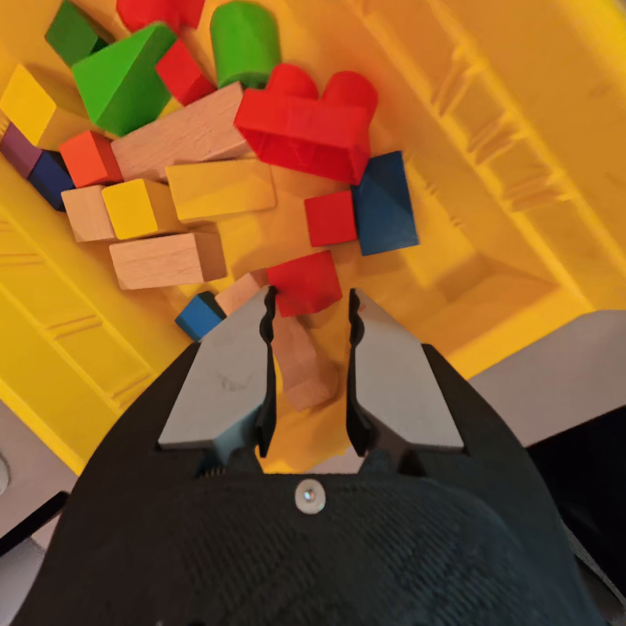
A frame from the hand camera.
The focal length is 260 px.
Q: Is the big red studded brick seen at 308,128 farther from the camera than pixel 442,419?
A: Yes.
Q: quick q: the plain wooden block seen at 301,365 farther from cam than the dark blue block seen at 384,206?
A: Yes.
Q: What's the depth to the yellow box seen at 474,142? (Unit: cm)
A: ~9.5 centimeters.
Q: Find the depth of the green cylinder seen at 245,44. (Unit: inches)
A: ~5.3 inches.
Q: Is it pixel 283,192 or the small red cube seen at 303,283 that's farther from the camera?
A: Pixel 283,192.
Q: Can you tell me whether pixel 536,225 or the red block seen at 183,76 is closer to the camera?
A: Pixel 536,225.
